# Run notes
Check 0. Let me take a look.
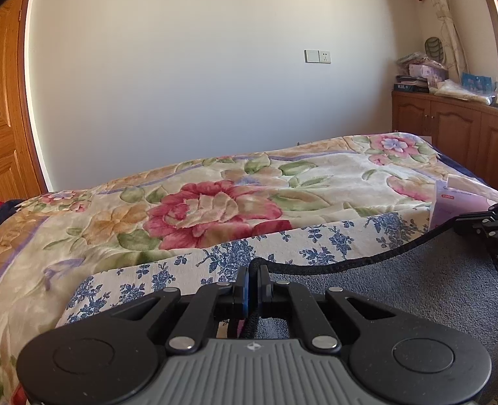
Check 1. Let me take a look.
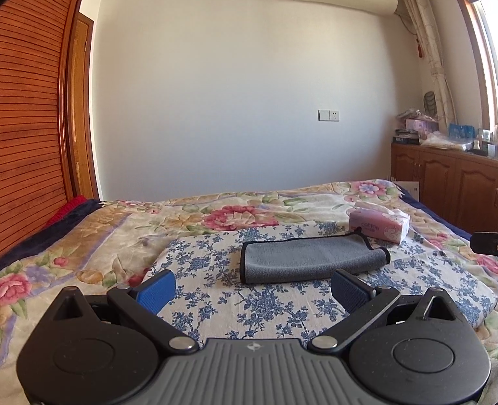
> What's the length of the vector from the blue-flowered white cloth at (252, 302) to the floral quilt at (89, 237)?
552 millimetres
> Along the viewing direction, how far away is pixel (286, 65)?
1554 millimetres
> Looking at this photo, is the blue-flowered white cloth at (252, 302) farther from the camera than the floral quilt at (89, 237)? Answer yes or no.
no
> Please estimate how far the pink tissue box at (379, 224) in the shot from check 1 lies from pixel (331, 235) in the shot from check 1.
125 millimetres
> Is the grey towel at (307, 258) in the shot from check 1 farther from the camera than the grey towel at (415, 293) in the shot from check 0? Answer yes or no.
yes
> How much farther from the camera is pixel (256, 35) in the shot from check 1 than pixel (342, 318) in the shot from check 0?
1408 millimetres
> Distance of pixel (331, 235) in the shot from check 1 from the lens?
566 millimetres
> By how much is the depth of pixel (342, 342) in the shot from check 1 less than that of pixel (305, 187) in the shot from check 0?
436 millimetres
